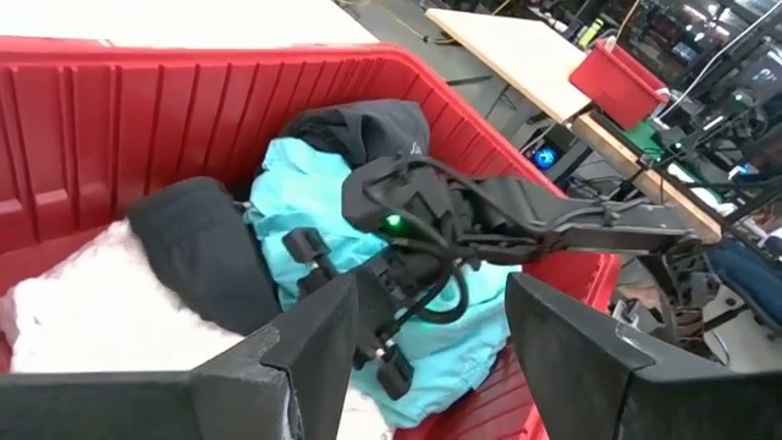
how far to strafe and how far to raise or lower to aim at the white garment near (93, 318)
0.262 meters to the left, then 0.129 meters down
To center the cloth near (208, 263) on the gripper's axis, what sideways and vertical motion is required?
0.180 meters to the left, then 0.100 meters down
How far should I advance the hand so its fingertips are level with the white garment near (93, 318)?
roughly 0.182 meters
